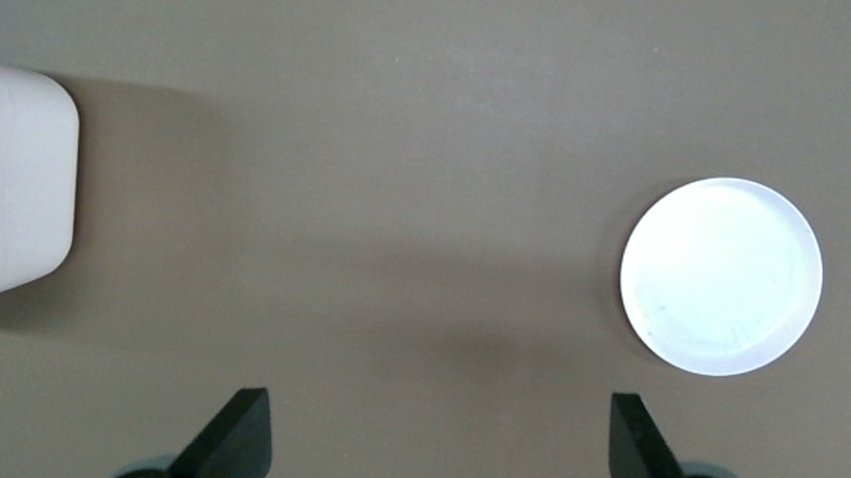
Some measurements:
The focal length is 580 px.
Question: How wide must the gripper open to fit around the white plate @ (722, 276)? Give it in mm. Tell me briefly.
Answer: For the white plate @ (722, 276), the width is 188 mm.

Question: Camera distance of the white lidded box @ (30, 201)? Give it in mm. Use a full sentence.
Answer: From the lens, the white lidded box @ (30, 201) is about 483 mm away.

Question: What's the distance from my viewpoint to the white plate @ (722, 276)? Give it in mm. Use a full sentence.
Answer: The white plate @ (722, 276) has a depth from the camera of 547 mm.

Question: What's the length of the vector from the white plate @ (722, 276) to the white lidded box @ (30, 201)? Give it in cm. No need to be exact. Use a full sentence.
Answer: Taking depth into account, the white plate @ (722, 276) and the white lidded box @ (30, 201) are 61 cm apart.

